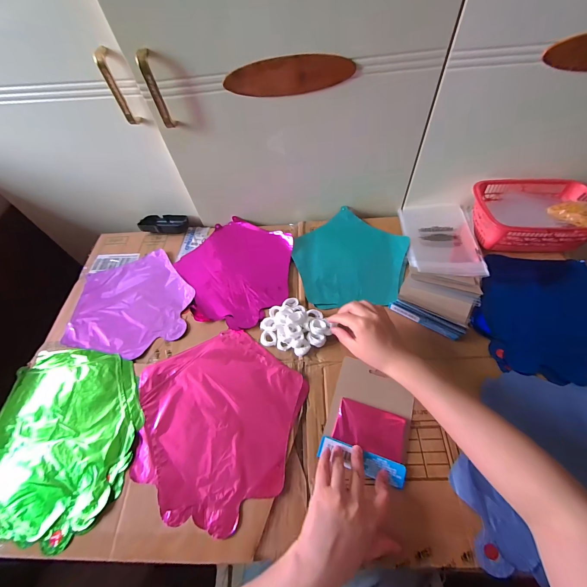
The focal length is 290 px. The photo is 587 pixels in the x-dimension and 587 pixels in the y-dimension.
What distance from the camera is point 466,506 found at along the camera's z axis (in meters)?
0.37

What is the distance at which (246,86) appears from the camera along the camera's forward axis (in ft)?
1.47

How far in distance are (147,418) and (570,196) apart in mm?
887

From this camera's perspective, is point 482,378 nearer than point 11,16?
Yes

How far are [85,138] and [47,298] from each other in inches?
24.08

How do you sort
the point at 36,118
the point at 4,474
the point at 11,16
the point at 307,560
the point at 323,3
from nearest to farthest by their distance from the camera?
the point at 307,560
the point at 4,474
the point at 323,3
the point at 36,118
the point at 11,16

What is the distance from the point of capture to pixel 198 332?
524mm

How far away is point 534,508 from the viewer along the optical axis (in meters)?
0.28

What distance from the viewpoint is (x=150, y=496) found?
0.39 meters

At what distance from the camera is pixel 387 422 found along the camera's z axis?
0.41 meters

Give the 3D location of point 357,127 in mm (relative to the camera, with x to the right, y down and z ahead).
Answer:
(137, -357, 622)

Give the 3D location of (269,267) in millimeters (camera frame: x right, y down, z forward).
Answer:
(-50, -53, 593)

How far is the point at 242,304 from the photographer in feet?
1.80

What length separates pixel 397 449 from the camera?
400mm

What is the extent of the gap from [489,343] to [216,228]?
23.24 inches

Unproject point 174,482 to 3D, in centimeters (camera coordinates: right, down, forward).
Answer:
(-16.3, 25.9, 39.6)

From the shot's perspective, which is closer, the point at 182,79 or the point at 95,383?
the point at 182,79

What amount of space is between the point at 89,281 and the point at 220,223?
0.30 m

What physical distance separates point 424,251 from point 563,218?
0.25m

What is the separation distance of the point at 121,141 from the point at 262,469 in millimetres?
1366

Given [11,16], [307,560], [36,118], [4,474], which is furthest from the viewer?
[11,16]

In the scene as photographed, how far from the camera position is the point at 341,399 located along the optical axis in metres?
0.44

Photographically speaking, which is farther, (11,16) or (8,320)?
(11,16)
